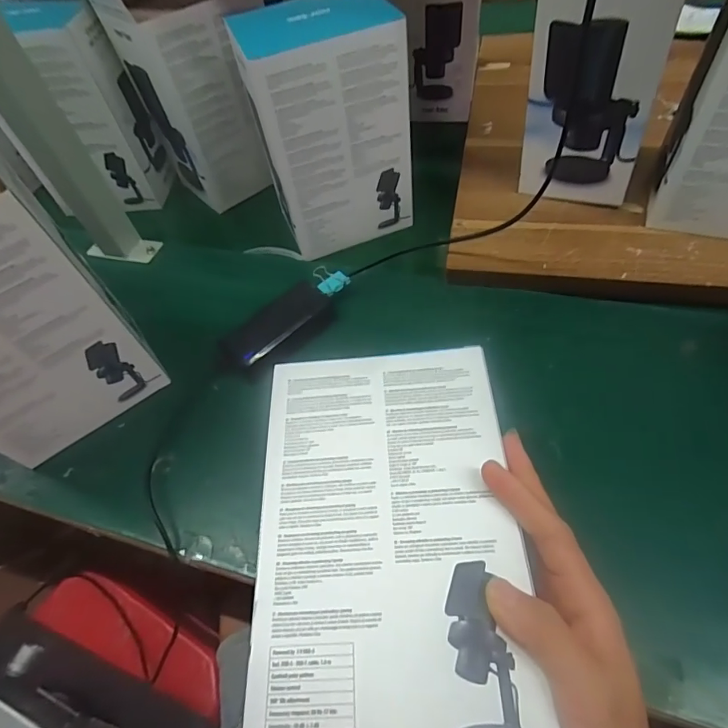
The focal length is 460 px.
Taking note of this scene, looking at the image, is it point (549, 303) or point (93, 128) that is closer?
point (549, 303)

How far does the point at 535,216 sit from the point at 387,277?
18.7cm

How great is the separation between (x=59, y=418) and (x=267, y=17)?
1.378ft

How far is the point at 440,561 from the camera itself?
0.249 metres

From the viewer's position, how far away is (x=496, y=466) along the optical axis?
258 millimetres

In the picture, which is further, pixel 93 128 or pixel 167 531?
pixel 93 128

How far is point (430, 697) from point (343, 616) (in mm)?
54

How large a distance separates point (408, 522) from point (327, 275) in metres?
0.324

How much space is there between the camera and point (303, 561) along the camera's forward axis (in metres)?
0.257

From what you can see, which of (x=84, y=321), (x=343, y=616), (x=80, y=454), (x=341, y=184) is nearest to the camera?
(x=343, y=616)

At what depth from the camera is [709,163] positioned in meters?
0.423

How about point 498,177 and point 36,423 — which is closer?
point 36,423

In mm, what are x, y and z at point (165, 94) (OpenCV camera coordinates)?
(-233, -317, 539)

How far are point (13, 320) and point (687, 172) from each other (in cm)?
59.9

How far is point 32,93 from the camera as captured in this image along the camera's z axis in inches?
17.47

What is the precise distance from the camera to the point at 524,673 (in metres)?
0.219

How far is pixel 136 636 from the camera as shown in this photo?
61.1 cm

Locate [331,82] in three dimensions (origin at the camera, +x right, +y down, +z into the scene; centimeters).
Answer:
(-3.1, -26.4, 42.8)

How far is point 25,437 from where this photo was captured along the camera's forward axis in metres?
0.417

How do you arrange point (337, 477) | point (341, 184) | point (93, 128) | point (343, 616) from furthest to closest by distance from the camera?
point (93, 128), point (341, 184), point (337, 477), point (343, 616)

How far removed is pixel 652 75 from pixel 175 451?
0.558 m

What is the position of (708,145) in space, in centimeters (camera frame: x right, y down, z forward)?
(31.3, -19.8, 41.0)

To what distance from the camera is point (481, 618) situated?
23.3 cm
